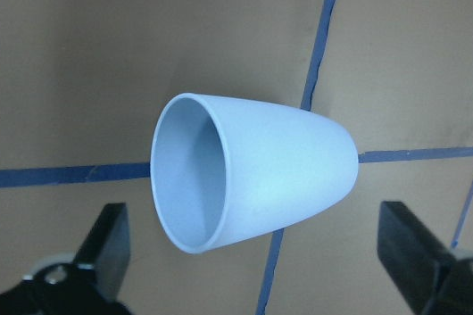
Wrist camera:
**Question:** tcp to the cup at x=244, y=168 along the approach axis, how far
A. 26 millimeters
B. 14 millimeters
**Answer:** A

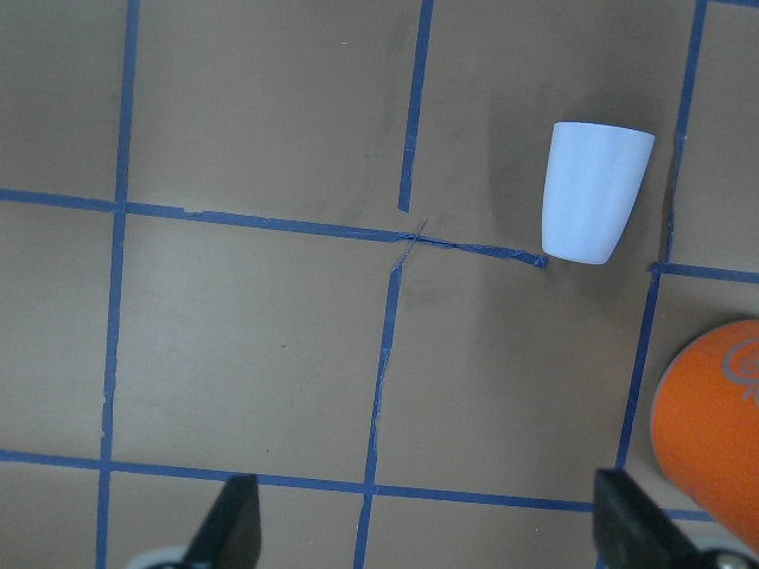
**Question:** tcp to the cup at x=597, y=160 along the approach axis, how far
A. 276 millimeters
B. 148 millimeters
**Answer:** A

